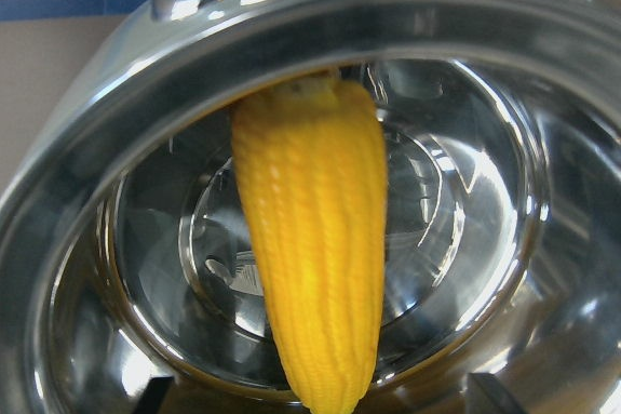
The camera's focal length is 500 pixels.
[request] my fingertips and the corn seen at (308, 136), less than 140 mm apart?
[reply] Yep
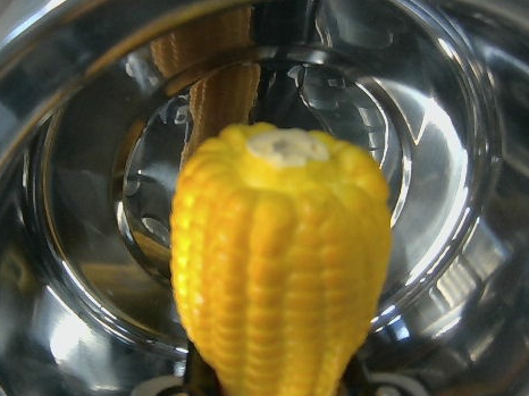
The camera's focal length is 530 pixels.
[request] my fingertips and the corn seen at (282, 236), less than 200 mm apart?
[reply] Yep
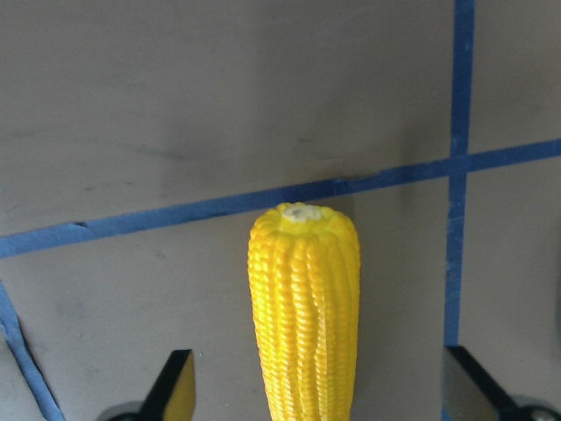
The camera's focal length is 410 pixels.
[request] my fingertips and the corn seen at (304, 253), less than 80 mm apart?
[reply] Yep
